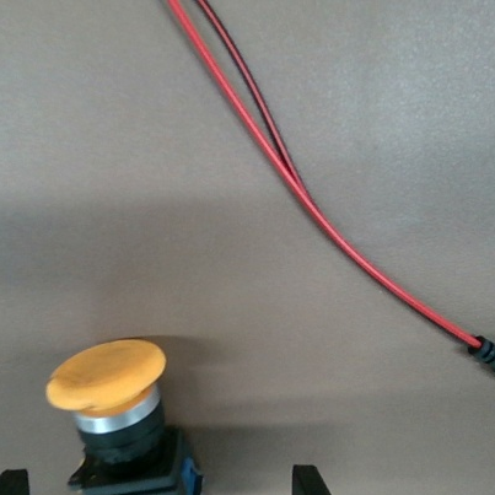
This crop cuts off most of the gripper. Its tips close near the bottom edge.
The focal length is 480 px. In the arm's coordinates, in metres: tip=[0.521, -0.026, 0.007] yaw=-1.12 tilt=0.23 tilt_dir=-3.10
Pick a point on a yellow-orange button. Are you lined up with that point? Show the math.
Yellow-orange button: at (123, 430)
Where the gripper would land: (163, 480)
Offset right in the picture ≈ -0.010 m
Offset up in the picture ≈ 0.028 m
Picture right, in the arm's axes = (cos(yaw), sin(yaw)) = (cos(-1.12), sin(-1.12)) = (0.436, -0.900)
Picture up, in the arm's axes = (-sin(yaw), cos(yaw)) = (0.900, 0.436)
Move = offset right × picture right + offset up × picture up = -0.010 × (0.436, -0.900) + 0.028 × (0.900, 0.436) = (0.021, 0.021) m
Goal = tip + move = (0.521, -0.026) + (0.021, 0.021) = (0.542, -0.005) m
Distance to move = √(0.021² + 0.021²) = 0.030 m
Lined up (within 0.02 m)? 0.030 ≥ 0.02, so no
